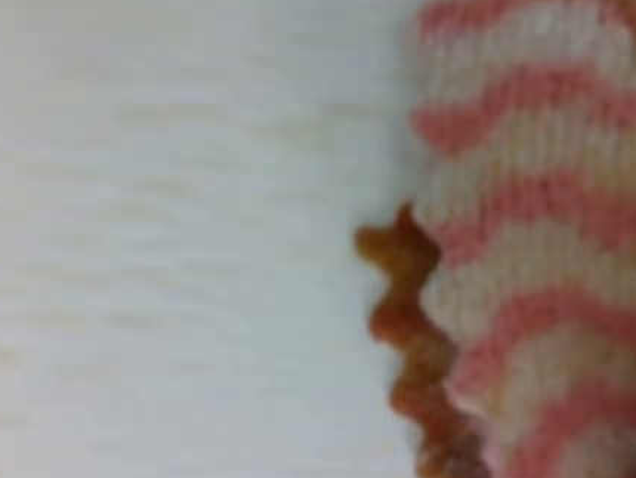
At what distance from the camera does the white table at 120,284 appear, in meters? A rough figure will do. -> 0.10
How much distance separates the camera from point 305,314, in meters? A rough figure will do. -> 0.10
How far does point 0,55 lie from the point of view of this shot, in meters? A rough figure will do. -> 0.09
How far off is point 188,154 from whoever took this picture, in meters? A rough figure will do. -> 0.10
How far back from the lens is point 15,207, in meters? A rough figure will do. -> 0.10
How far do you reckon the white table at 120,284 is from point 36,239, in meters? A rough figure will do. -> 0.01
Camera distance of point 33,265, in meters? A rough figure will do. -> 0.10
